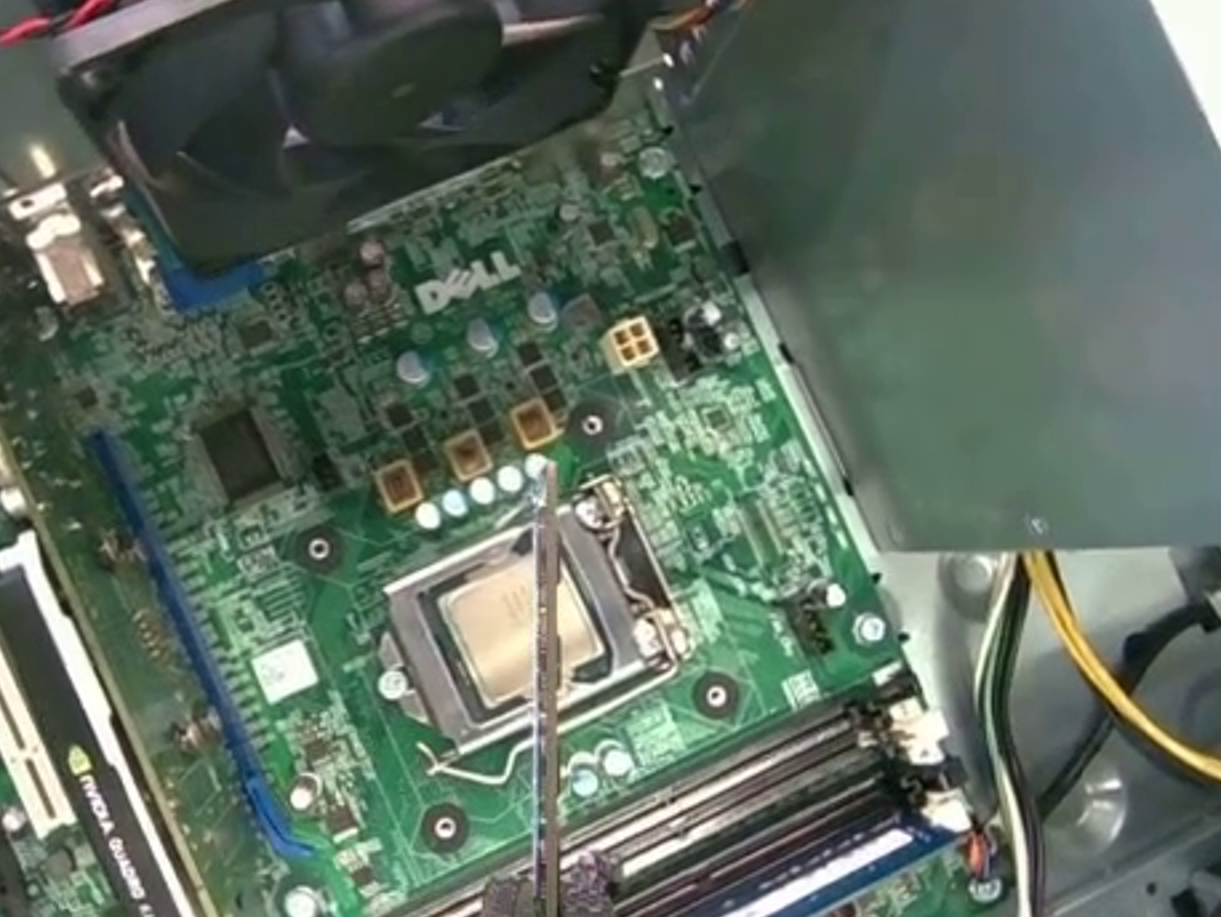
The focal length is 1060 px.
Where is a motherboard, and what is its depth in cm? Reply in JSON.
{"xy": [150, 550], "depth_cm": 24.6}
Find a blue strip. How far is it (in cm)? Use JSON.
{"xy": [102, 443], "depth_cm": 24.8}
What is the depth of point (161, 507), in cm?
25.9
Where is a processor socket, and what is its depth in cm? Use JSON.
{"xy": [459, 641], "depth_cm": 25.8}
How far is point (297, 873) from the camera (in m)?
0.257
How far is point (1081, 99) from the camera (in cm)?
15.1
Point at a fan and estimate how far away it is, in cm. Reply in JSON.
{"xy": [441, 9], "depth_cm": 15.5}
